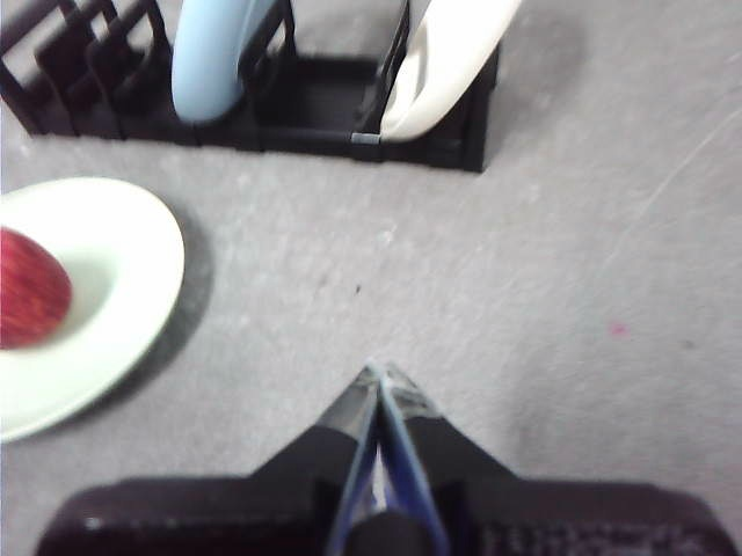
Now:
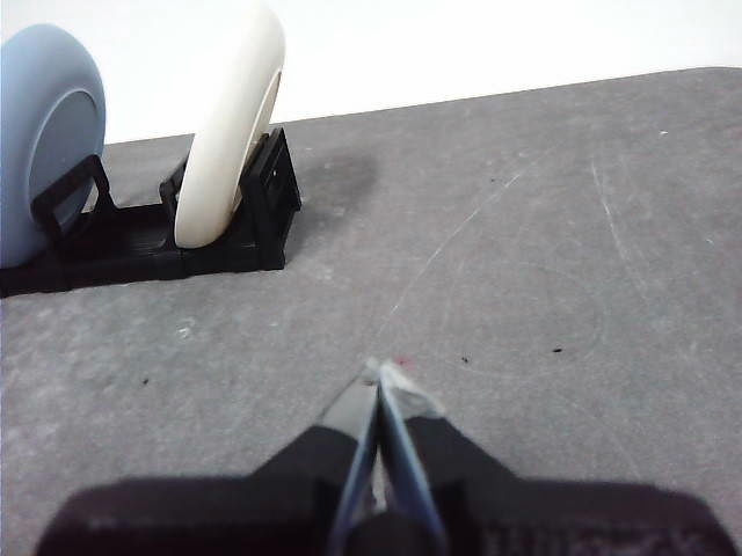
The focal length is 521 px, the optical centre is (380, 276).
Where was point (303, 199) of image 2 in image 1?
[500, 72]
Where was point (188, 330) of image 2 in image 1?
[391, 235]
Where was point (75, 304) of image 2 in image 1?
[272, 174]
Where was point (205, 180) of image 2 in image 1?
[445, 88]
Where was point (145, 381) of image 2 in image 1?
[358, 289]
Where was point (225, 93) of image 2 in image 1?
out of view
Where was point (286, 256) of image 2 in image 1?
[486, 156]
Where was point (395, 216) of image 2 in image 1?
[611, 121]
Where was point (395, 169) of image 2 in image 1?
[611, 44]
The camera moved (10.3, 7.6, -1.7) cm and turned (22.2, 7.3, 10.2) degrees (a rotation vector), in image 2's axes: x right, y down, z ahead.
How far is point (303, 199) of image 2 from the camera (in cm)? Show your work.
In image 1: (500, 72)
Lens distortion: small
Corrected for the turn = (500, 72) rotated by (-22.2, -7.3, -10.2) degrees = (408, 274)
Shift in x = 408 - 303 = 105 px
Pixels from centre = 408 - 380 = 28 px
Depth = (focal length * move right - pixels from centre * move ahead) / shift = (521 * 10.3 - 28 * (-1.7)) / 105 = (5366.3 - (-47.6)) / 105 = 5413.9 / 105 = 51.6 cm
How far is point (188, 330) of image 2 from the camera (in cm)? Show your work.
In image 1: (391, 235)
Lens distortion: small
Corrected for the turn = (391, 235) rotated by (-22.2, -7.3, -10.2) degrees = (334, 447)
Shift in x = 334 - 188 = 146 px
Pixels from centre = 334 - 380 = -46 px
Depth = (focal length * move right - pixels from centre * move ahead) / shift = (521 * 10.3 - (-46) * (-1.7)) / 146 = (5366.3 - 78.2) / 146 = 5288.1 / 146 = 36.2 cm
